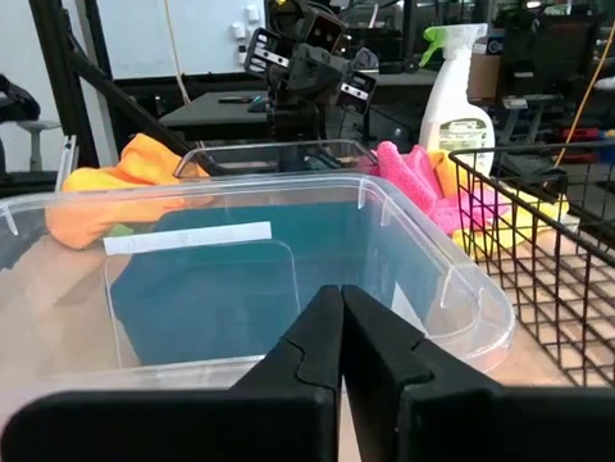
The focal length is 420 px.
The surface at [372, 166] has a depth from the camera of 50 cm.
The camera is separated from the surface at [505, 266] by 46 cm.
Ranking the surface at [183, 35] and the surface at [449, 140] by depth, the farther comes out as the surface at [183, 35].
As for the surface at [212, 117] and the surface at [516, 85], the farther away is the surface at [516, 85].
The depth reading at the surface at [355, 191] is 28 cm.
